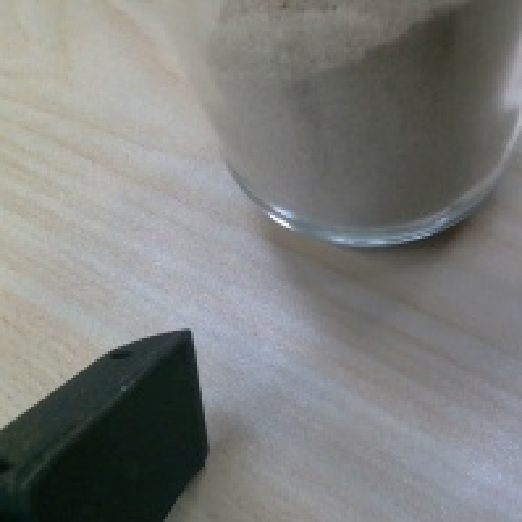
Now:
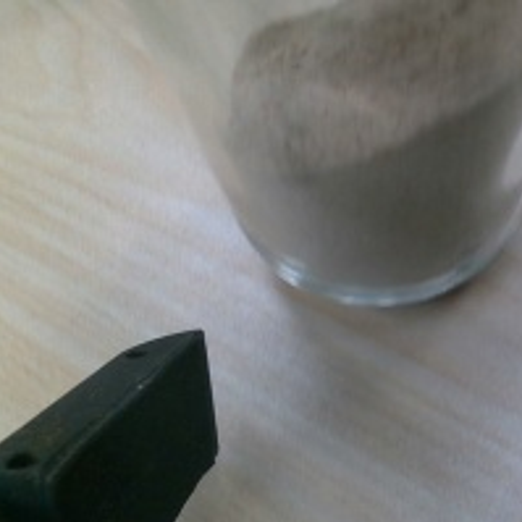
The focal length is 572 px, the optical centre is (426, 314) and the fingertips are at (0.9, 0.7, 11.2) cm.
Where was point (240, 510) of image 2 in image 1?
[229, 456]
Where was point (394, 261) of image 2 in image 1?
[384, 196]
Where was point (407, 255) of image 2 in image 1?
[397, 189]
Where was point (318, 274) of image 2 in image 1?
[308, 210]
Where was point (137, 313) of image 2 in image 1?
[121, 263]
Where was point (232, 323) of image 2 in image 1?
[218, 271]
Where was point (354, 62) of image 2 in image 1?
out of view
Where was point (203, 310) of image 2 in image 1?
[189, 260]
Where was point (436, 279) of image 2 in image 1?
[427, 218]
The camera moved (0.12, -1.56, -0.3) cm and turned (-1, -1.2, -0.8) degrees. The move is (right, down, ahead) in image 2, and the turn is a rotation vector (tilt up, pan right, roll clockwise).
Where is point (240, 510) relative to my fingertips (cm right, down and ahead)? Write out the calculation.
Same point in image 1: (229, 456)
Lens distortion: small
Corrected for the turn = (229, 456) rotated by (1, 1.2, 0.8) degrees = (241, 442)
Shift in y = 442 - 510 = -68 px
Pixels from centre = 442 - 314 = 128 px
Depth = (focal length * move down - pixels from centre * move ahead) / shift = (572 * (-1.56) - 128 * (-0.3)) / (-68) = (-892.32 - (-38.4)) / (-68) = -853.92 / (-68) = 12.6 cm
Right of the camera = (x - centre x) * depth / focal length = (240 - 426) * 12.6 / 572 = -4.1 cm
Down from the camera = (y - centre y) * depth / focal length = (510 - 314) * 12.6 / 572 = 4.3 cm
From the fingertips = (right, down, depth) - fingertips = (-4.1, 4.3, 12.6) - (0.9, 0.7, 11.2) = (-5.0, 3.6, 1.4) cm
Between the fingers? no
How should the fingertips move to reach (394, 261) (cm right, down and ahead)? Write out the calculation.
Same point in image 1: (384, 196)
Lens distortion: small
Corrected for the turn = (384, 196) rotated by (1, 1.2, 0.8) degrees = (398, 185)
Shift in y = 185 - 261 = -76 px
Pixels from centre = 185 - 314 = -129 px
Depth = (focal length * move down - pixels from centre * move ahead) / shift = (572 * (-1.56) - (-129) * (-0.3)) / (-76) = (-892.32 - 38.7) / (-76) = -931.02 / (-76) = 12.3 cm
Right of the camera = (x - centre x) * depth / focal length = (394 - 426) * 12.3 / 572 = -0.7 cm
Down from the camera = (y - centre y) * depth / focal length = (261 - 314) * 12.3 / 572 = -1.1 cm
From the fingertips = (right, down, depth) - fingertips = (-0.7, -1.1, 12.3) - (0.9, 0.7, 11.2) = (-1.6, -1.8, 1.1) cm
Between the fingers? maybe
